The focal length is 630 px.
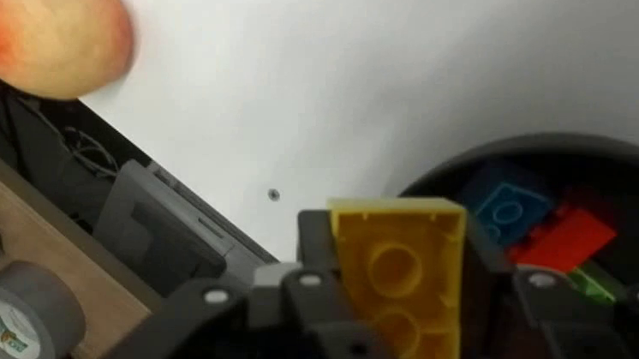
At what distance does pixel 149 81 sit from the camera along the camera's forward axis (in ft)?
1.257

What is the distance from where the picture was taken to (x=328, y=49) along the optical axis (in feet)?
1.087

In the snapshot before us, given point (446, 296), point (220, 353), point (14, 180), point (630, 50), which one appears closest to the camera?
point (220, 353)

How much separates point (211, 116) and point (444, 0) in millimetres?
150

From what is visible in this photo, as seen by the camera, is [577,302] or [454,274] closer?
[577,302]

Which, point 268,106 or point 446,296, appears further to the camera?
point 268,106

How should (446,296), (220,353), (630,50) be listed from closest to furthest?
(220,353)
(446,296)
(630,50)

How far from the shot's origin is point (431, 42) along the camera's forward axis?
0.310 metres

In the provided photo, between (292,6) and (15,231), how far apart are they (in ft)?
1.555

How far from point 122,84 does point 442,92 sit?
0.652 ft

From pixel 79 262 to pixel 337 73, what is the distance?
16.75 inches

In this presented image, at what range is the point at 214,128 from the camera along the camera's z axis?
1.239 feet

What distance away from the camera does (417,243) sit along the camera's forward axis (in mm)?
157

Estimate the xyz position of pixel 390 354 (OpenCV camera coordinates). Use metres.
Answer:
(0.011, 0.027, 0.095)

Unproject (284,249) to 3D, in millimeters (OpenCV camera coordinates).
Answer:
(-22, 44, 391)

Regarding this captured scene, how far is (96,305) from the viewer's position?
0.651 m

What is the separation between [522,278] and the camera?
130 mm

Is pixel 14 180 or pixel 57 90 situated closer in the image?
pixel 57 90

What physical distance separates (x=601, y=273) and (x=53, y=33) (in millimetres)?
297

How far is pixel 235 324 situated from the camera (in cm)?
11.2

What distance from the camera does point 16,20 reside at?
31.4 centimetres

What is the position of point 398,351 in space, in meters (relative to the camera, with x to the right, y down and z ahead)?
(0.020, 0.043, 0.157)
